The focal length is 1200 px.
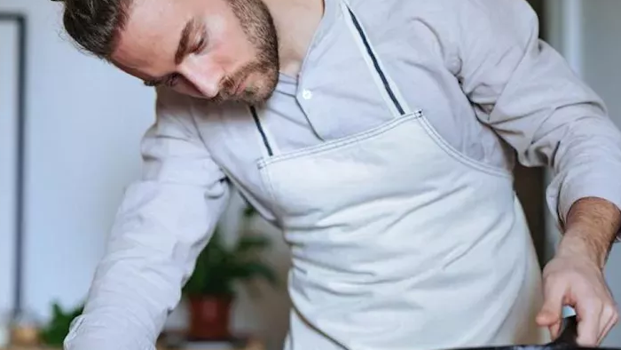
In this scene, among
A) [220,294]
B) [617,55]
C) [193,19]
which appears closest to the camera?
[193,19]

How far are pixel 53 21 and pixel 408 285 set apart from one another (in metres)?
2.00

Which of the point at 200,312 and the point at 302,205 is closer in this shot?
the point at 302,205

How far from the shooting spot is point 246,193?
1763 mm

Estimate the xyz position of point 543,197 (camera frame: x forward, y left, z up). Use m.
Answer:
(4.89, -0.94, -0.09)

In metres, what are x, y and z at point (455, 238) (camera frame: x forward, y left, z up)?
(1.68, -0.20, -0.09)

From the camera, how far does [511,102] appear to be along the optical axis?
1.60 metres

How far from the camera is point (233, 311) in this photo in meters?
3.37

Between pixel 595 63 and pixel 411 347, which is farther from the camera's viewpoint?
pixel 595 63

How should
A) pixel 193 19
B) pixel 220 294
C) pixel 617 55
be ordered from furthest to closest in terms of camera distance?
pixel 617 55 → pixel 220 294 → pixel 193 19

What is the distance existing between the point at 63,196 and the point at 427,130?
1.92m

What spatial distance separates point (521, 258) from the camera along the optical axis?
174cm

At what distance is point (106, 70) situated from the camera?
3343mm

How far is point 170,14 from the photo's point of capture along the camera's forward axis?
1468mm

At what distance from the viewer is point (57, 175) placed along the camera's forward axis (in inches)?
132

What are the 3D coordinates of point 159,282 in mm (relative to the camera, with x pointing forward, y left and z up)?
(1594, 202, -144)

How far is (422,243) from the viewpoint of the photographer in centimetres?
167

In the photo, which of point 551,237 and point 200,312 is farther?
point 551,237

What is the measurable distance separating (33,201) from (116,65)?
6.24 ft

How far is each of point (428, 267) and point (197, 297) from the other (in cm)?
146

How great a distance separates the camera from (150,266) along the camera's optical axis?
1601 mm

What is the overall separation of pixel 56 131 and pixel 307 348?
1.79m

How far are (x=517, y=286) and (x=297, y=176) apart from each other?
361 mm
